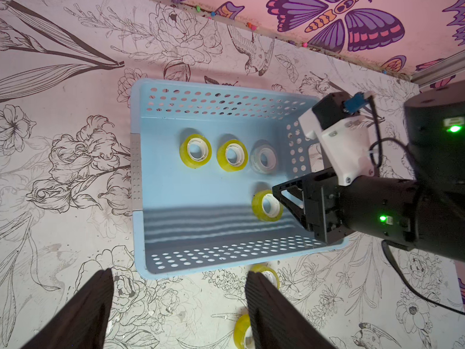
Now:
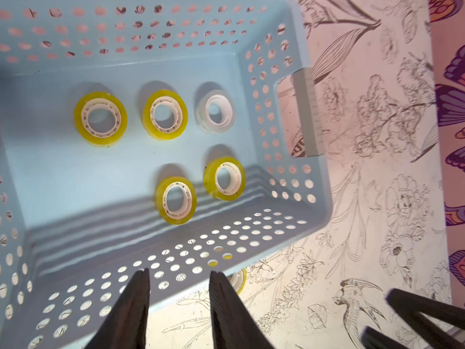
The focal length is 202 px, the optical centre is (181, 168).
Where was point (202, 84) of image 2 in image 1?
[258, 140]
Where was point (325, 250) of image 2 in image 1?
[344, 288]
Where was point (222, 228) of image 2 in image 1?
[263, 240]
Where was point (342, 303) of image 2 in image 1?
[361, 345]
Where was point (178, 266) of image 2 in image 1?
[239, 251]
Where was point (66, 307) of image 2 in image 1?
[170, 259]
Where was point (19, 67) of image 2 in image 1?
[158, 114]
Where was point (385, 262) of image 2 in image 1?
[402, 318]
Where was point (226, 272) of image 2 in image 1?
[275, 257]
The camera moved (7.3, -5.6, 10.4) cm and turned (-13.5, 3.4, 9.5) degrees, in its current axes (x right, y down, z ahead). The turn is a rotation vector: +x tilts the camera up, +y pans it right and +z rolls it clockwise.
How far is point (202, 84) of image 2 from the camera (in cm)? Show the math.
Same point in image 1: (258, 140)
Lens distortion: small, but non-square pixels can throw off triangulation
Depth by eye ≈ 24.1 cm
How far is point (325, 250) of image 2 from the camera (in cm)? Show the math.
Same point in image 1: (344, 288)
Lens distortion: small, but non-square pixels can throw off triangulation
Depth by eye ≈ 30.7 cm
